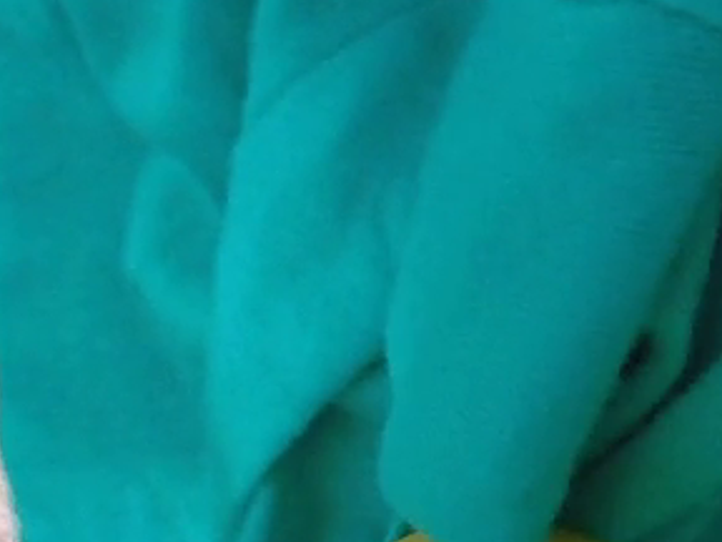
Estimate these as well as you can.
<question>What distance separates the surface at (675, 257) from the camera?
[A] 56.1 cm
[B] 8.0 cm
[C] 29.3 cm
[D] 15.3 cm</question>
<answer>B</answer>
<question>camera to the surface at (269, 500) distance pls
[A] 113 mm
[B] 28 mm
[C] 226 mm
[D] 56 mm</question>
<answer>A</answer>
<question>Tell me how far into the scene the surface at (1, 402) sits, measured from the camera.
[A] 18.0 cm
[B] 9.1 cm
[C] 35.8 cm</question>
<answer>A</answer>
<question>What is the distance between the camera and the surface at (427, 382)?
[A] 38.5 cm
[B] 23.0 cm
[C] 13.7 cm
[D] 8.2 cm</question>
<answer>D</answer>
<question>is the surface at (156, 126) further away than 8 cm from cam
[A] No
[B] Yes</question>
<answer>B</answer>
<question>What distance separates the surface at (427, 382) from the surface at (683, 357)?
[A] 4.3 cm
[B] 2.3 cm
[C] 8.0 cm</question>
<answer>B</answer>
